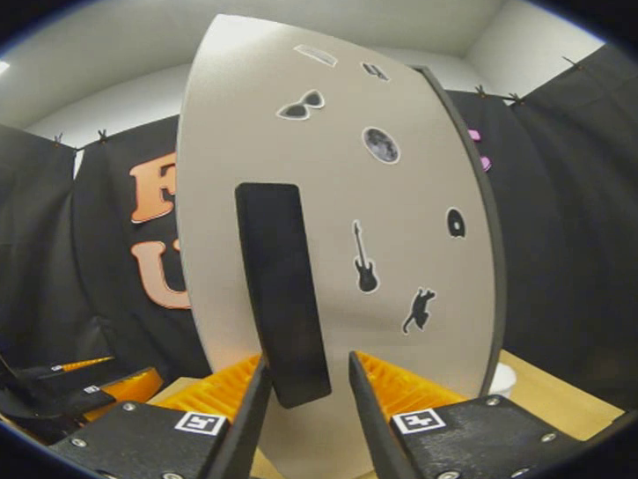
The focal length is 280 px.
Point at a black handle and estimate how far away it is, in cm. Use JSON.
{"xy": [279, 276], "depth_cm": 11.7}
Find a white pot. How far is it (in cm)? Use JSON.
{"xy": [498, 377], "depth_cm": 26.0}
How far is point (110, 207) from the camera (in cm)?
49.5
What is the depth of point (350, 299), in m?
0.14
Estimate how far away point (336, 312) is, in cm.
13.5
